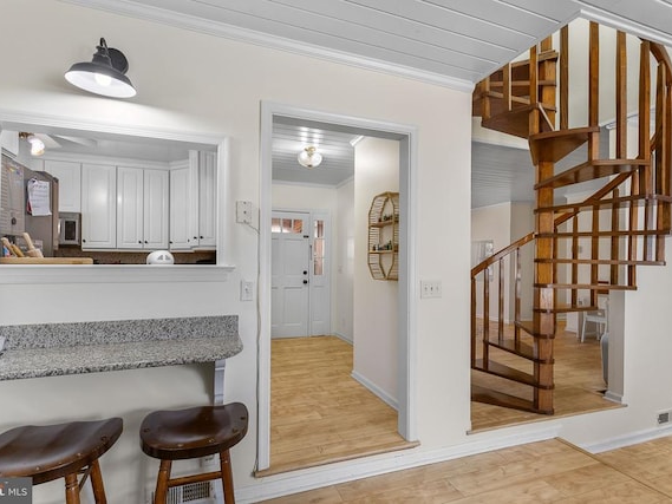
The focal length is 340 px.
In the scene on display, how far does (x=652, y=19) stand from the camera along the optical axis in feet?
5.39

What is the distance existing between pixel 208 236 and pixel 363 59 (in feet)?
6.35

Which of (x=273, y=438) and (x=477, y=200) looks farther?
(x=477, y=200)

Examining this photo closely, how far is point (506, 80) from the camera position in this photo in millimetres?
2373

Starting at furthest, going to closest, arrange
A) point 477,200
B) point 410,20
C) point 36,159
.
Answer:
point 477,200
point 36,159
point 410,20

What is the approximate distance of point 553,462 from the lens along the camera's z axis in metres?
2.20

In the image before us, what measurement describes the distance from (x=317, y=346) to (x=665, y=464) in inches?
140

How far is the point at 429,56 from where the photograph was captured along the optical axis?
78.8 inches

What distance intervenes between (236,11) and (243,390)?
6.31ft

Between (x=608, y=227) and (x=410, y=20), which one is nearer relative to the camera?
(x=410, y=20)

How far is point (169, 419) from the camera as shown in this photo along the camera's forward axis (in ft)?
4.73

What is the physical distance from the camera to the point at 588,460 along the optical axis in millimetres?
2206

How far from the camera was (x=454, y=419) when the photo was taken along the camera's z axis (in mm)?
2257

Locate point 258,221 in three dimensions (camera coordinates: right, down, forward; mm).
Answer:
(-427, -167, 1839)

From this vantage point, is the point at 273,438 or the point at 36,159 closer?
the point at 273,438

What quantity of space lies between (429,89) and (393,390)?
7.49ft

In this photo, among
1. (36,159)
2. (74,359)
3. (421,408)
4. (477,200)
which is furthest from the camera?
(477,200)

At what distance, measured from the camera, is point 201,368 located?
67.8 inches

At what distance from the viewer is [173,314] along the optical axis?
1.68 m

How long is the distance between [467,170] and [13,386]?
2704 mm

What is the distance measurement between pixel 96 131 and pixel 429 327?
212 cm

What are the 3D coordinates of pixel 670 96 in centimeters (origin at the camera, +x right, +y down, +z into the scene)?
(206, -96, 214)

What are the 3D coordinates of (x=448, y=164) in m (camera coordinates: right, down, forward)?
(0.74, -0.58, 2.27)
